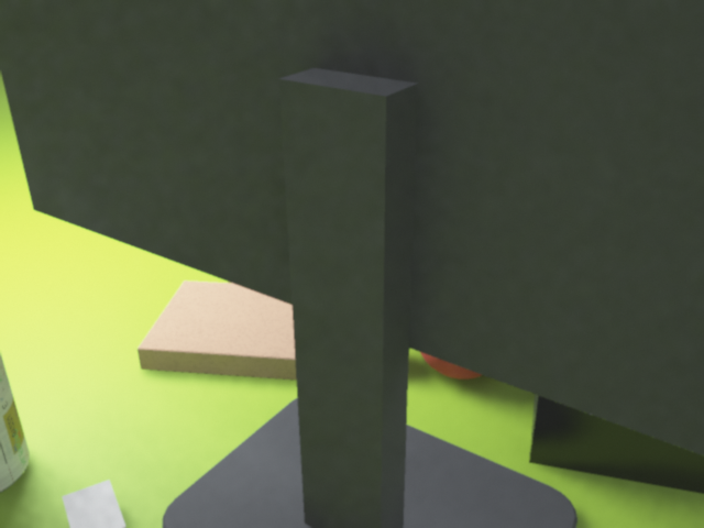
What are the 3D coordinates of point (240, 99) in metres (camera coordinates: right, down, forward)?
(-0.057, -0.084, 0.366)

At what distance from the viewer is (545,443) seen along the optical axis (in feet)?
1.588

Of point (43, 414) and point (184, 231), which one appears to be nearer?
point (184, 231)

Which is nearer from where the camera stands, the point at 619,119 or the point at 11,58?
the point at 619,119

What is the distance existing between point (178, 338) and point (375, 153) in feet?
1.164

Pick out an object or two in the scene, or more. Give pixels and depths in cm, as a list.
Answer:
- box (221,333): 60.3 cm

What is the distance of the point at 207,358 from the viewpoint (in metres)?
0.581

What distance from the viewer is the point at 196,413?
546mm

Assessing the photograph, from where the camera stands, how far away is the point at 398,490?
402mm

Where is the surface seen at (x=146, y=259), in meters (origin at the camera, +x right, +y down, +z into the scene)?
(-0.222, -0.005, 0.775)

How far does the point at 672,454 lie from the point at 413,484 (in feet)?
0.552

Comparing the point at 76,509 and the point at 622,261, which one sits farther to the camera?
the point at 76,509

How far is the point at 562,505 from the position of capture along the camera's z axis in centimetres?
44.8

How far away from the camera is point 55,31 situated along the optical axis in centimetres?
43.1

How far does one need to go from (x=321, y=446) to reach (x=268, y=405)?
0.164 metres

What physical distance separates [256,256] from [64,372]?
279mm

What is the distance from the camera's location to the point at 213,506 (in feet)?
1.475

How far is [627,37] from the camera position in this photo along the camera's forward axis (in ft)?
0.817
